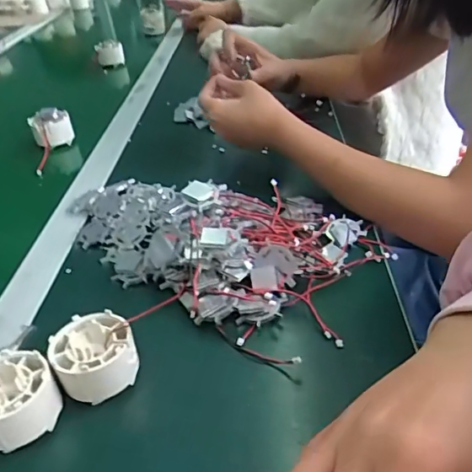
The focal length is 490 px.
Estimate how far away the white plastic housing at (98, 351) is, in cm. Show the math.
Edges: (73, 315), (116, 395)
Real span ≈ 6.1 cm
Span in pixels = √((116 - 73)² + (395 - 315)²) = 91 px
Distance from the camera = focal length · real span / span in pixels = 490 · 6.1 / 91 = 32.8 cm
